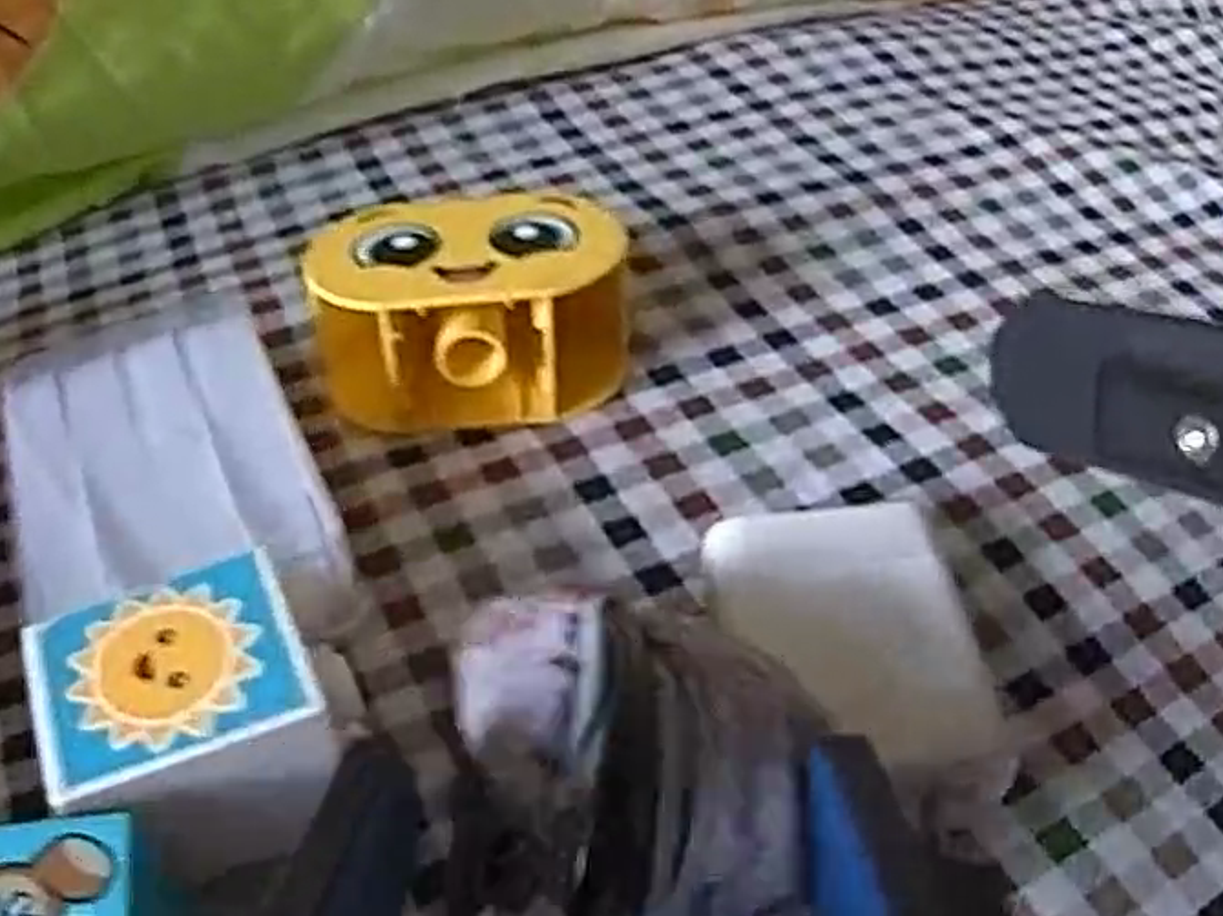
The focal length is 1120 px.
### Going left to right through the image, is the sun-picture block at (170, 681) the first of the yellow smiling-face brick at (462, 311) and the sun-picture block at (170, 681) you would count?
yes

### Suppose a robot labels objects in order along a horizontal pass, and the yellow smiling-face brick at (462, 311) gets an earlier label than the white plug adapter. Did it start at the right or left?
left

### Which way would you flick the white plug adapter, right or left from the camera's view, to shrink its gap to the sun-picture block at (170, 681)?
left

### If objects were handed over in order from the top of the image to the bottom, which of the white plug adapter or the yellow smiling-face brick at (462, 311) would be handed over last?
the white plug adapter

